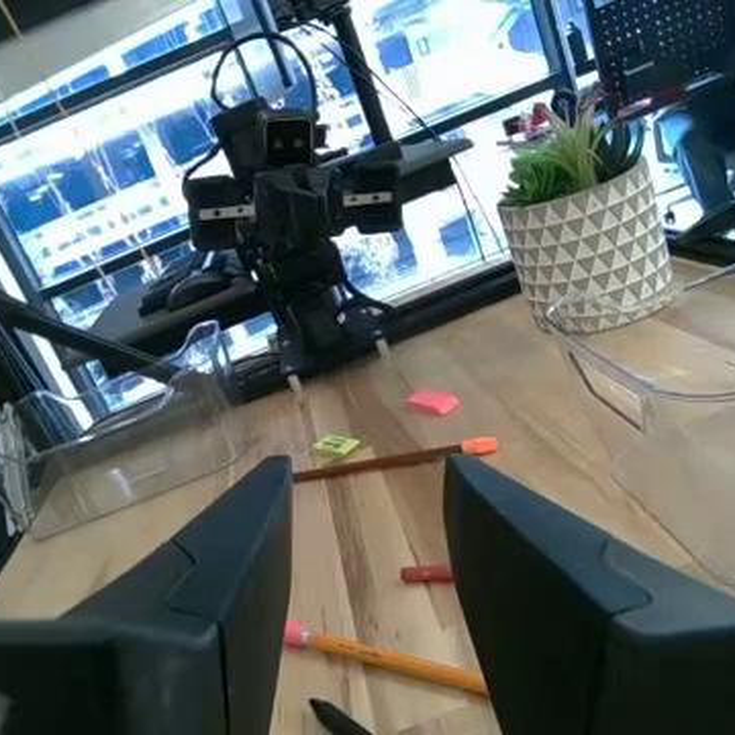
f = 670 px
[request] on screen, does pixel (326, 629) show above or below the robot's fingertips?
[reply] below
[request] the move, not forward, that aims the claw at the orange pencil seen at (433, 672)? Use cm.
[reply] right: 4.6 / down: 19.0
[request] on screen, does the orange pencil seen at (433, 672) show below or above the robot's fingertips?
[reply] below
